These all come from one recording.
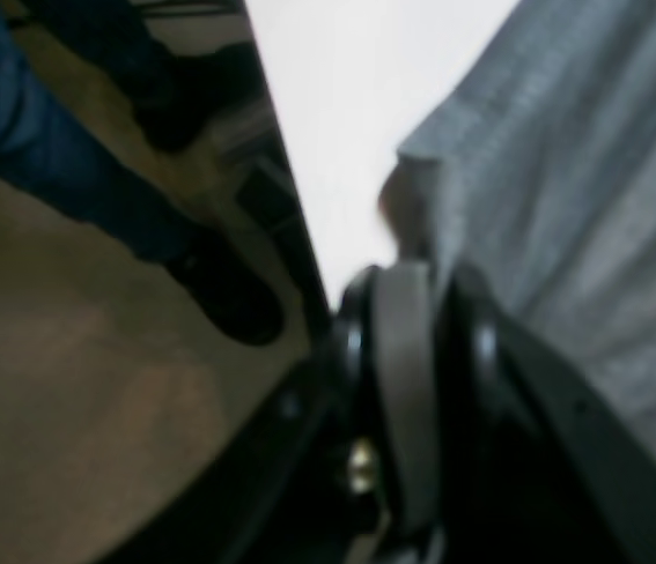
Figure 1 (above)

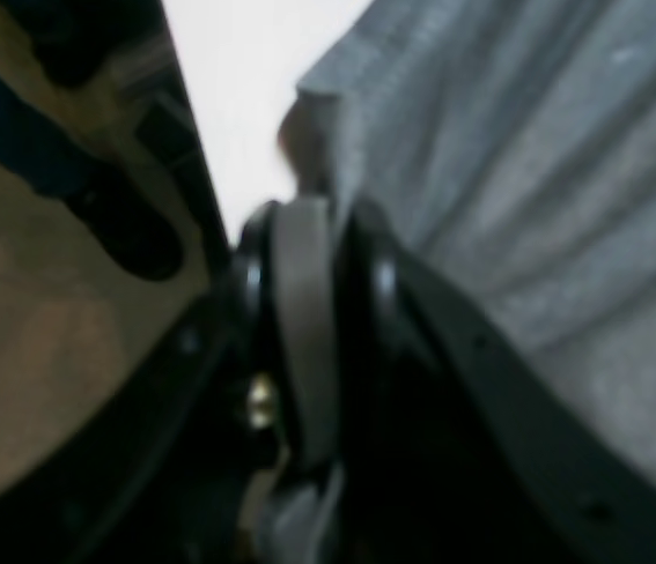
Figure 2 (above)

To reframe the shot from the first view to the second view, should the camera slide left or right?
right
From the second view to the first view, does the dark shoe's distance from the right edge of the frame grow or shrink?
shrink
